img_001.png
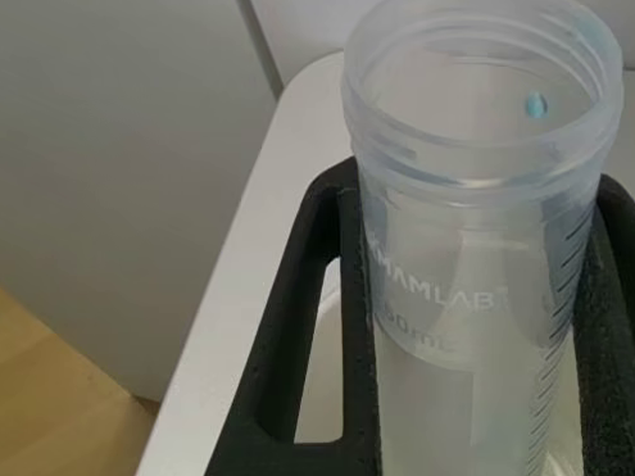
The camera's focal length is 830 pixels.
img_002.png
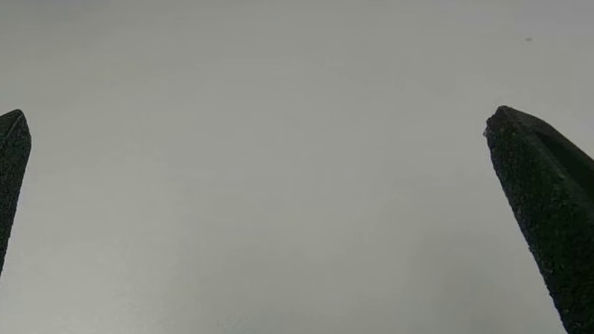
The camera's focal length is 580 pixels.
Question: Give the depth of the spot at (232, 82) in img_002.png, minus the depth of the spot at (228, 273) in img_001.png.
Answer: 0.06 m.

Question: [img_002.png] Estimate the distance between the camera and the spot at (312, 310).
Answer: About 0.24 m.

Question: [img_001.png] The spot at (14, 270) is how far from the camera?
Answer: About 0.82 m.

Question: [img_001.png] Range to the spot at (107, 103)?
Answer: About 0.45 m.

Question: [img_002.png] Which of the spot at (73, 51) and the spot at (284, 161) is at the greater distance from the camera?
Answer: The spot at (73, 51).

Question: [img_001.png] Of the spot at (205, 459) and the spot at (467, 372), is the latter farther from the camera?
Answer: No.

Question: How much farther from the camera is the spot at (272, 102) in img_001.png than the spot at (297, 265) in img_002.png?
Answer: 0.13 m.

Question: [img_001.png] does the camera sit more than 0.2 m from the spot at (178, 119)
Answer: Yes.

